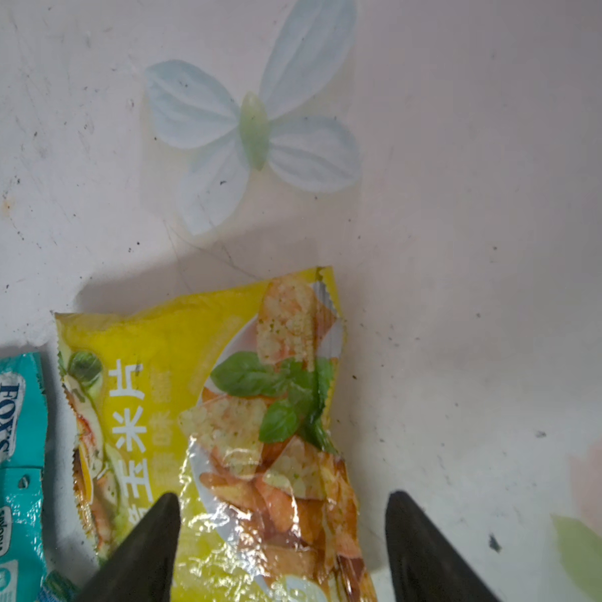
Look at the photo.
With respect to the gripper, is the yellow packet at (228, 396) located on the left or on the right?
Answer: That's left.
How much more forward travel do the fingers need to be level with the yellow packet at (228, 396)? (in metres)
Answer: Still 0.031 metres.
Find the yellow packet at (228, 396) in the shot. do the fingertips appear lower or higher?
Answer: The fingertips are lower in the shot.
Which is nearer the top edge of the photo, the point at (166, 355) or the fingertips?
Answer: The point at (166, 355) is closer to the top edge than the fingertips.
